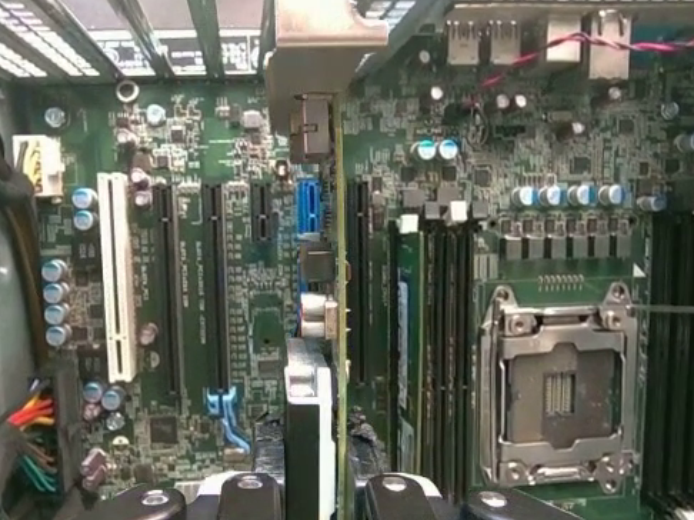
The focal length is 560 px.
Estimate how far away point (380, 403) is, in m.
0.255
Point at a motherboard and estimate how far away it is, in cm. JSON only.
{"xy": [544, 227], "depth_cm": 25.2}
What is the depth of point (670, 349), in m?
0.260
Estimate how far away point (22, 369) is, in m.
0.232
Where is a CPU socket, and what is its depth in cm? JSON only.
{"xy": [557, 366], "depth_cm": 25.8}
